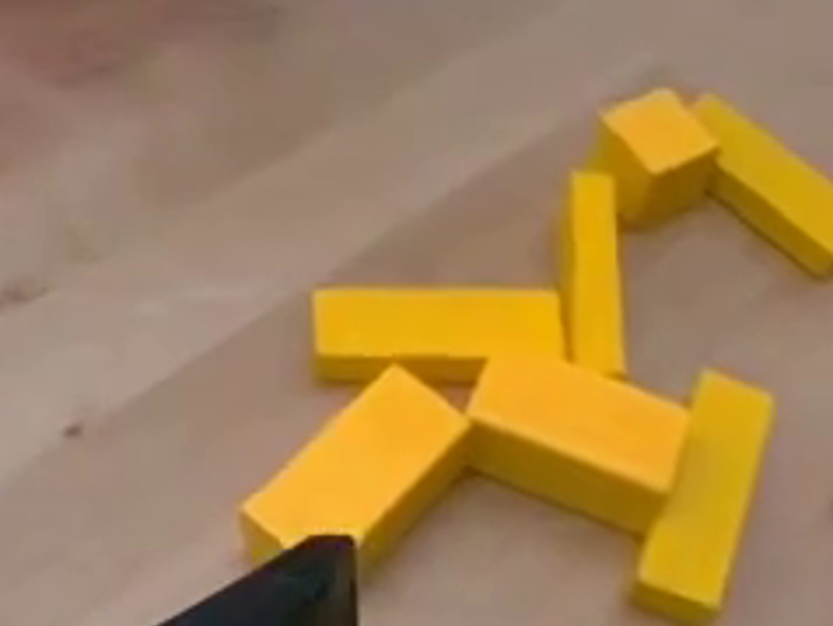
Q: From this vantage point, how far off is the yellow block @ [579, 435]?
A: The depth of the yellow block @ [579, 435] is 0.314 m.
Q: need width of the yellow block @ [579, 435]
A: Measured across, the yellow block @ [579, 435] comes to 0.037 m.
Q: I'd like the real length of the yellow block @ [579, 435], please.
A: The longest measurement of the yellow block @ [579, 435] is around 0.060 m.
